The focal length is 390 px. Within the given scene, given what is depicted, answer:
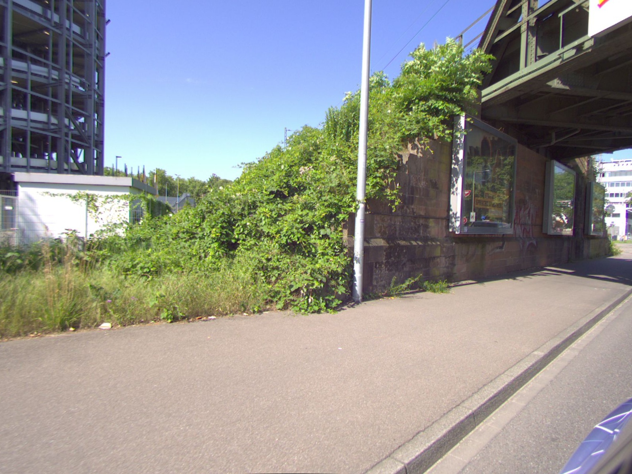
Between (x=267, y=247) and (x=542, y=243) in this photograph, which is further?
(x=542, y=243)

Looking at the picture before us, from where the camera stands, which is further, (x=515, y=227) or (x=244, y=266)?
(x=515, y=227)

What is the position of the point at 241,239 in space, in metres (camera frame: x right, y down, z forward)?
(-1.47, 0.04, 7.63)

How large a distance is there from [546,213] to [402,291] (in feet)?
36.4

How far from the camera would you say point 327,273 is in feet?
21.0

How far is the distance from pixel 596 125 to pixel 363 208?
11.6 m

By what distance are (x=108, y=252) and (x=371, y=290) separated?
560 centimetres

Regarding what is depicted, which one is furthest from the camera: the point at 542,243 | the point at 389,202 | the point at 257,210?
the point at 542,243

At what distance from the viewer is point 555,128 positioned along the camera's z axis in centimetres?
1569

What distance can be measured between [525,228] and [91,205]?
46.7 feet

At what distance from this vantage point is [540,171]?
1524 cm

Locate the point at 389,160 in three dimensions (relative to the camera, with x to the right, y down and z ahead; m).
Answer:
(1.38, -1.39, 7.52)

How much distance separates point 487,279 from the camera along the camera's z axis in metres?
10.7

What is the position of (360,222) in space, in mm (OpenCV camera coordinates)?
(748, -247, 6805)

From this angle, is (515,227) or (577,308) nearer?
(577,308)

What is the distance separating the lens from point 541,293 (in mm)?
8944

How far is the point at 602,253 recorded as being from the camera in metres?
24.7

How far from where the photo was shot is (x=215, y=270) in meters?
6.84

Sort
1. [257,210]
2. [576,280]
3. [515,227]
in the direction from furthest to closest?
[515,227], [576,280], [257,210]

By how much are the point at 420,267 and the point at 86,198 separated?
895 cm

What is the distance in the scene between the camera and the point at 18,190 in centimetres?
1064

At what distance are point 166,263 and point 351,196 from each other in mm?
3536

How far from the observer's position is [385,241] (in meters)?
7.68
